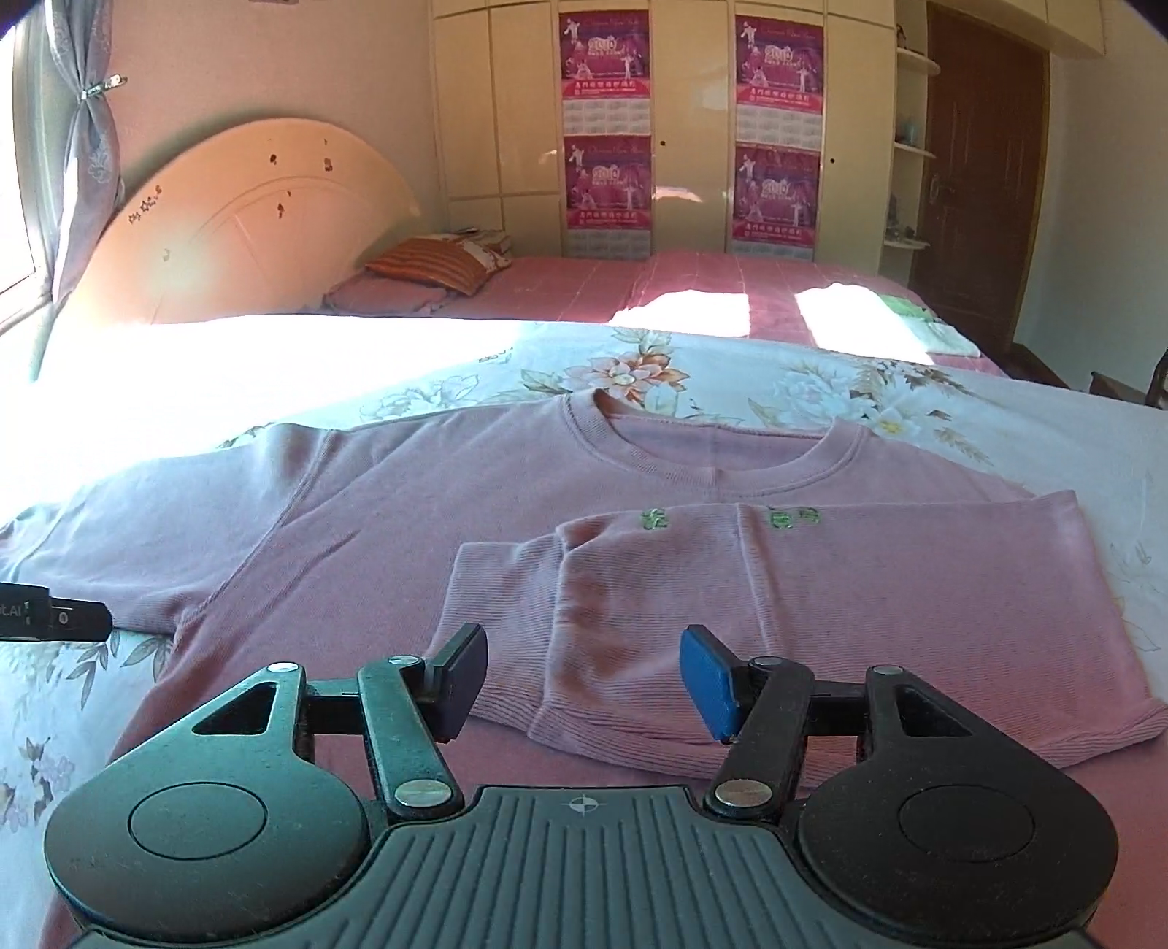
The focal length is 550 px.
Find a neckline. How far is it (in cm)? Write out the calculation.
Position in the image: (585, 409)
Opposite edges: (571, 430), (846, 463)
Span in pixels = √((846 - 571)² + (463 - 430)²) = 277 px
True span ≈ 17.6 cm
Depth = focal length · true span / span in pixels = 550 · 17.6 / 277 = 34.9 cm
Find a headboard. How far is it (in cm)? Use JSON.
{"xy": [257, 219], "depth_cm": 115.0}
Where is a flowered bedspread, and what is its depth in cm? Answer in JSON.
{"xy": [164, 390], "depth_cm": 46.0}
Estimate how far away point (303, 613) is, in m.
0.239
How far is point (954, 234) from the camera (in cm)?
226.3
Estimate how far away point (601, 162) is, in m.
2.103
